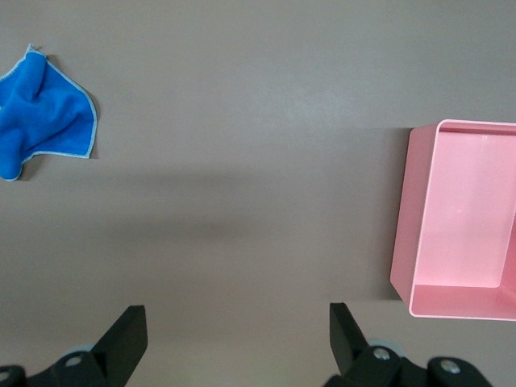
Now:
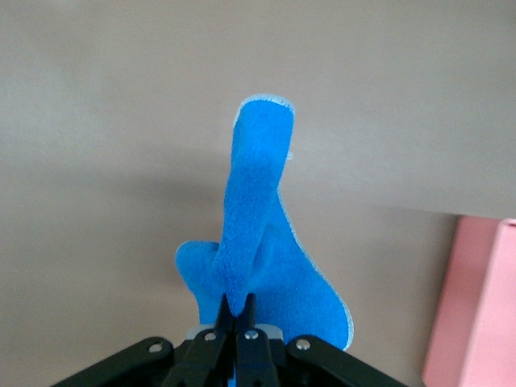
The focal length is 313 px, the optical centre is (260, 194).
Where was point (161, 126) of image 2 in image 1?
[122, 76]
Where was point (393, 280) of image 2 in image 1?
[355, 197]
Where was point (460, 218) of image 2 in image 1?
[410, 130]
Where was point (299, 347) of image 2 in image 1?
on the gripper
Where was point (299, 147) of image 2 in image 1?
[253, 82]
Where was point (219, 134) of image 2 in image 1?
[177, 77]
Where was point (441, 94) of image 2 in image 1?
[382, 14]
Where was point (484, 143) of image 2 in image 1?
[427, 57]
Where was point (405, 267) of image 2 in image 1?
[364, 183]
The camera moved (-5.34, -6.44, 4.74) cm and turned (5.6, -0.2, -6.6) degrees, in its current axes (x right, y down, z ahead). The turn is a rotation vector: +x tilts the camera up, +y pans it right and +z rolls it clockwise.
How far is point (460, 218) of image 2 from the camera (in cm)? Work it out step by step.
Same point in image 1: (410, 130)
Lens distortion: small
With the camera's turn undone = (410, 130) rotated by (-5.6, 0.2, 6.6) degrees = (414, 179)
Disparity in x = 414 - 460 = -46 px
Pixels from centre = 414 - 260 = 154 px
Depth = (focal length * move right - pixels from centre * move ahead) / disparity = (313 * (-5.34) - 154 * 4.74) / (-46) = (-1671.42 - 729.96) / (-46) = -2401.38 / (-46) = 52.2 cm
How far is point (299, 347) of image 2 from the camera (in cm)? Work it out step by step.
Same point in image 1: it moves with the camera, so can't triangulate
Depth: about 10.8 cm
